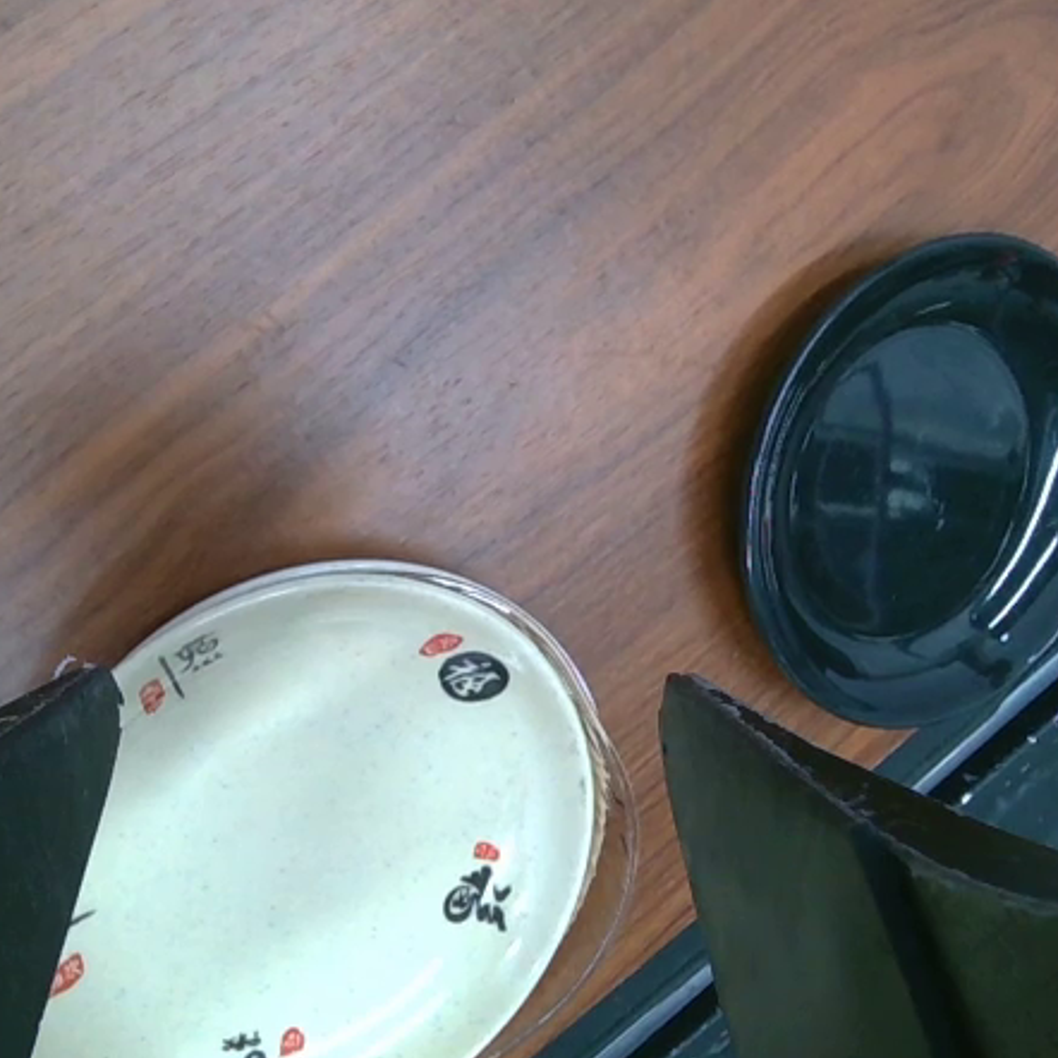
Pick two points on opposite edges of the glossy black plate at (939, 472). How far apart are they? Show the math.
Physical size: about 14.8 cm
Opposite edges: (838, 715), (1035, 247)
Size in the image = sqrt((1035 - 838)^2 + (715 - 247)^2) = 508 px
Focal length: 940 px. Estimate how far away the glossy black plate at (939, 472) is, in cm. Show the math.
Depth = focal length * physical size / size in the image = 940 * 14.8 / 508 = 27.4 cm
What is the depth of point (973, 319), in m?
0.28
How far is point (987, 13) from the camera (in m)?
0.27
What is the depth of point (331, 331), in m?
0.23
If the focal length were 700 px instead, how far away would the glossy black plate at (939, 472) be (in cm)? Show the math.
Depth = focal length * physical size / size in the image = 700 * 14.8 / 508 = 20.4 cm
